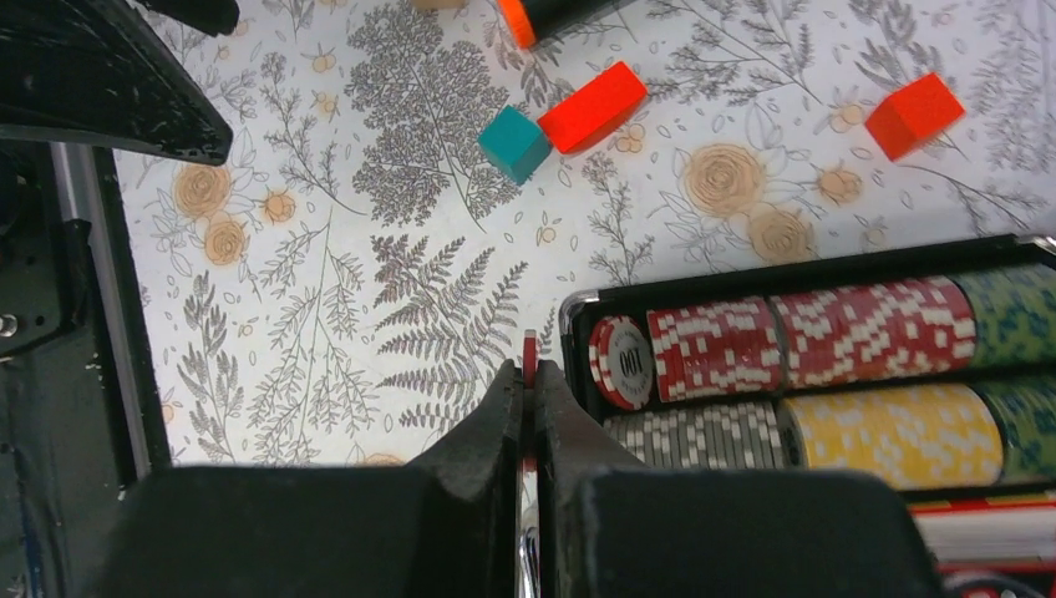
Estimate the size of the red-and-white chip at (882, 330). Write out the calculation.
Real size ≈ 6.8 cm
Opposite edges: (787, 341), (972, 320)
Size in the image = sqrt((972 - 787)^2 + (341 - 320)^2) = 186 px
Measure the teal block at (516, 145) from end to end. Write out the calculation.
Real size ≈ 3.2 cm
Opposite edges: (491, 123), (538, 165)
Size in the image = sqrt((538 - 491)^2 + (165 - 123)^2) = 63 px
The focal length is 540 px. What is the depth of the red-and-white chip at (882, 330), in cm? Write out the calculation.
Distance = focal length * real size / size in the image = 540 * 6.8 / 186 = 19.7 cm
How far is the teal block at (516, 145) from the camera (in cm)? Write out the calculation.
Distance = focal length * real size / size in the image = 540 * 3.2 / 63 = 27.4 cm
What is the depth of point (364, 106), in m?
0.317
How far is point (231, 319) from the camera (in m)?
0.308
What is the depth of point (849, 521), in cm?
3.1
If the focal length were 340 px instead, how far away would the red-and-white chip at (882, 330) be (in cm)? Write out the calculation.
Distance = focal length * real size / size in the image = 340 * 6.8 / 186 = 12.4 cm
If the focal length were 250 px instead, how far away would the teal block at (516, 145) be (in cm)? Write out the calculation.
Distance = focal length * real size / size in the image = 250 * 3.2 / 63 = 12.7 cm
